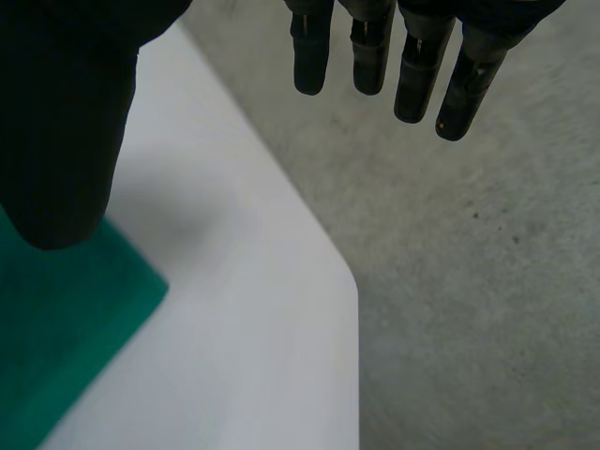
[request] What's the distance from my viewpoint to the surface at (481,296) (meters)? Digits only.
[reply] 0.602
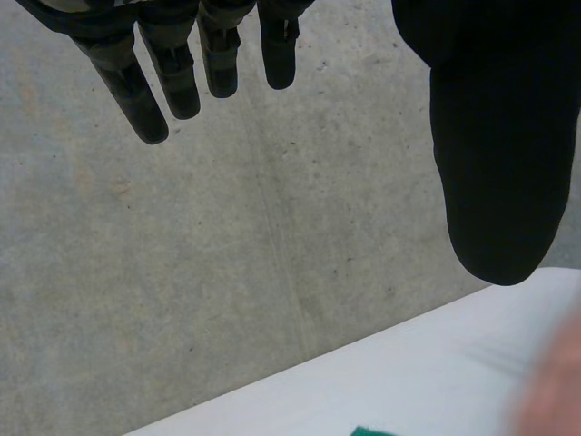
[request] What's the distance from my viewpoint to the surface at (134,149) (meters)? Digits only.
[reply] 0.619
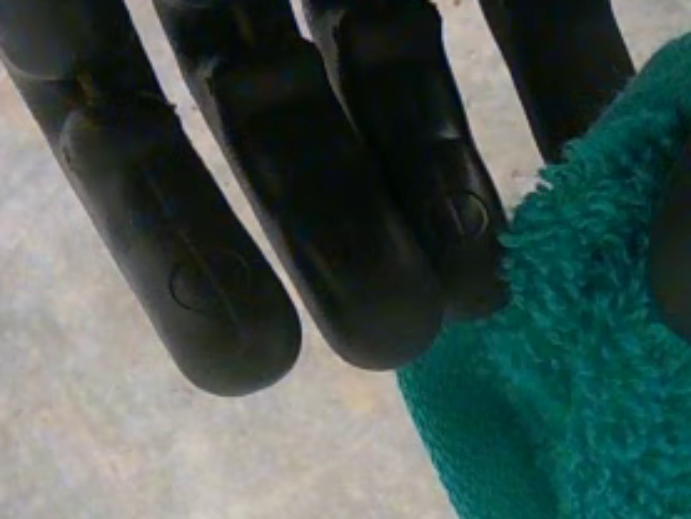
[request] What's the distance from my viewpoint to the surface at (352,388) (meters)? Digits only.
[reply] 0.612
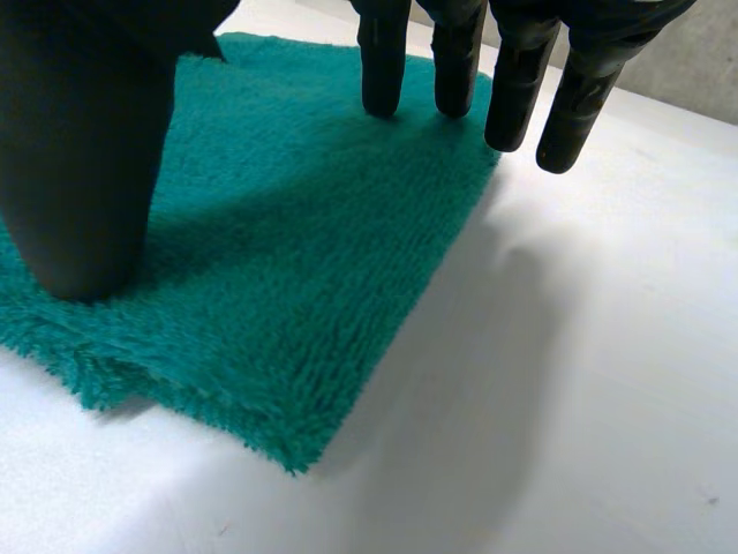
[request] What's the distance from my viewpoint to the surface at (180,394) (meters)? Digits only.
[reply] 0.153
